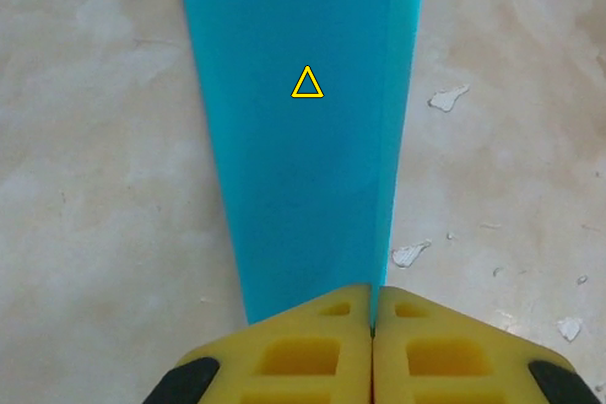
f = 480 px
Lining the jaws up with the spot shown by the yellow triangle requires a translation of 1.9 centimetres to the left and 2.4 centimetres up.
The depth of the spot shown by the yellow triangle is 14.1 centimetres.
